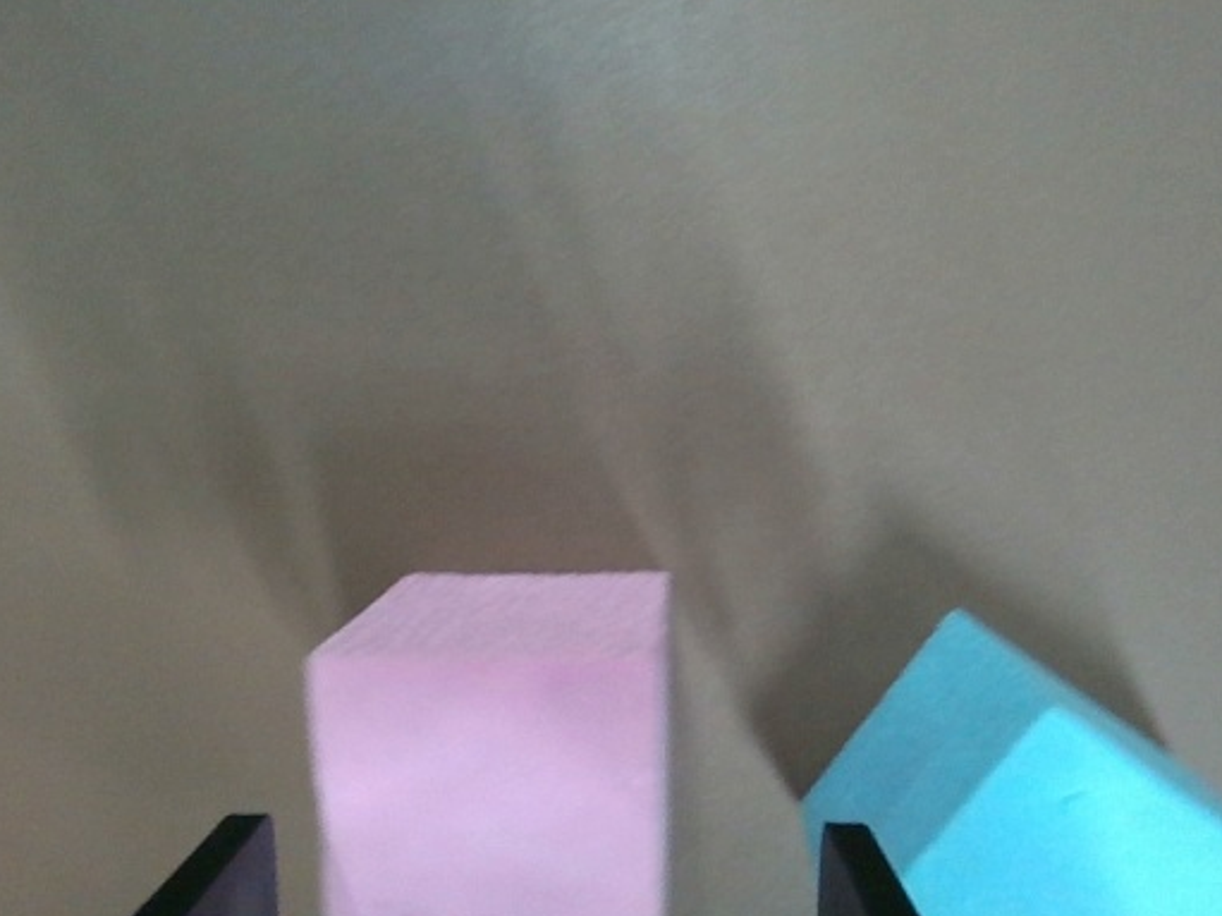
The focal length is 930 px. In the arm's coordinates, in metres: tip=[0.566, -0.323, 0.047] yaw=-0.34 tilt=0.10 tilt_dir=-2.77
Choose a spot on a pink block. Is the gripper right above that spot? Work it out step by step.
Pink block: pixel (493, 778)
Spot straight below the gripper: (549, 870)
Offset right in the picture ≈ -0.008 m
Offset up in the picture ≈ 0.019 m
Picture right, in the arm's axes = (cos(yaw), sin(yaw)) = (cos(-0.34), sin(-0.34)) = (0.943, -0.333)
Picture up, in the arm's axes = (-sin(yaw), cos(yaw)) = (0.333, 0.943)
Move = offset right × picture right + offset up × picture up = -0.008 × (0.943, -0.333) + 0.019 × (0.333, 0.943) = (-0.001, 0.021) m
New position = tip + move = (0.566, -0.323) + (-0.001, 0.021) = (0.565, -0.302) m
Distance to move = √((-0.001)² + 0.021²) = 0.021 m
Lined up (within 0.02 m)? 0.021 ≥ 0.02, so no
